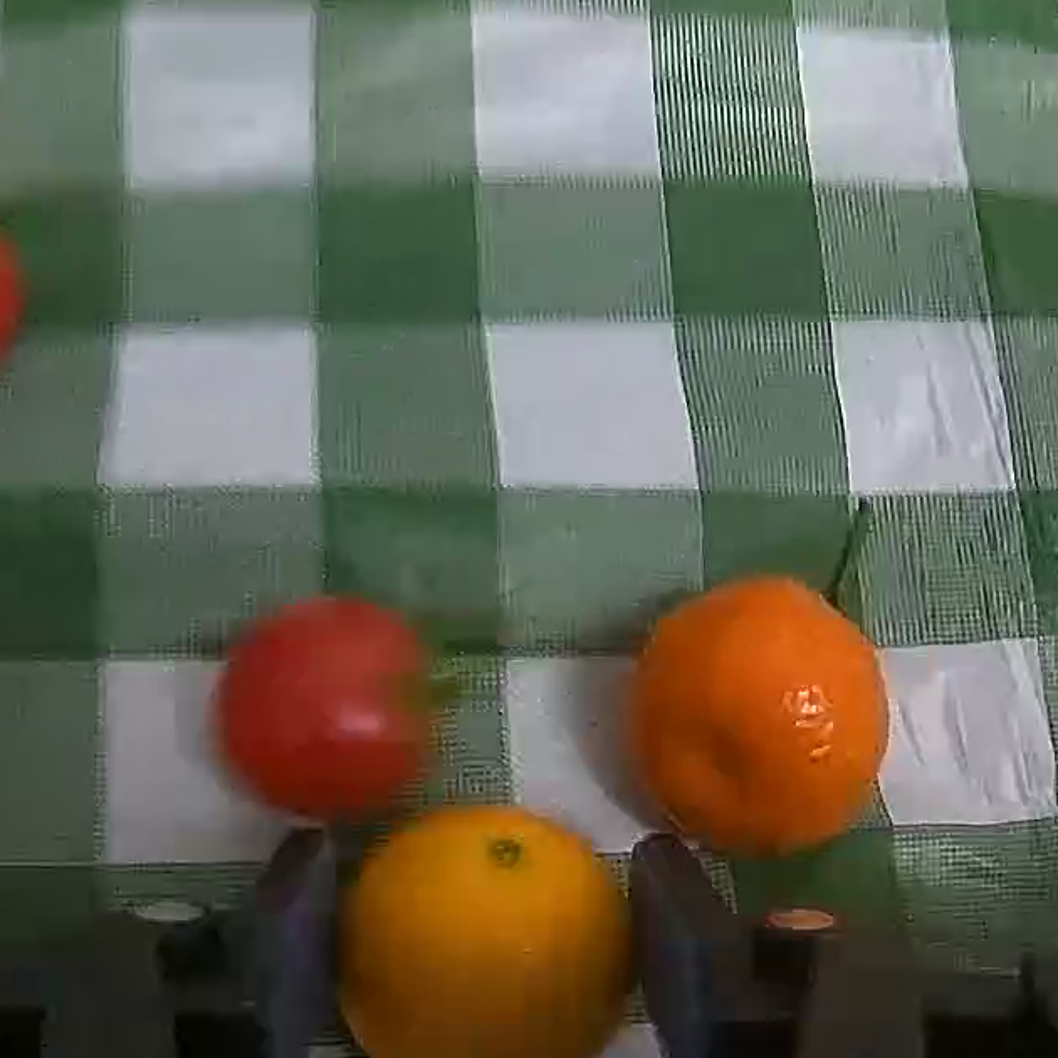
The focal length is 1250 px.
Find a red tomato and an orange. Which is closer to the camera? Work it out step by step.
Red tomato: pixel (323, 697), depth ≈ 16.5 cm
Orange: pixel (482, 932), depth ≈ 12.6 cm
Comparison: 12.6 < 16.5
Answer: orange
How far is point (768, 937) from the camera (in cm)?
10.2
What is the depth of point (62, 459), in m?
0.189
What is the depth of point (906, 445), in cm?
20.8
